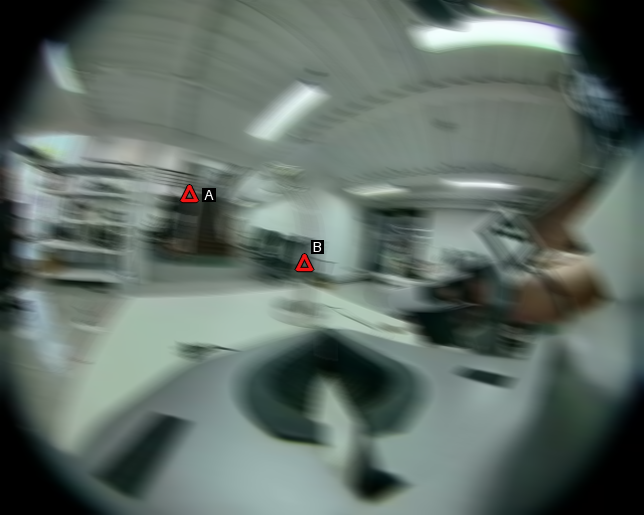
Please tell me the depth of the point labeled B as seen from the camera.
0.46 metres
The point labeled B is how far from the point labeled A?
5.66 metres
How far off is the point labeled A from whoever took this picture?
3.69 metres
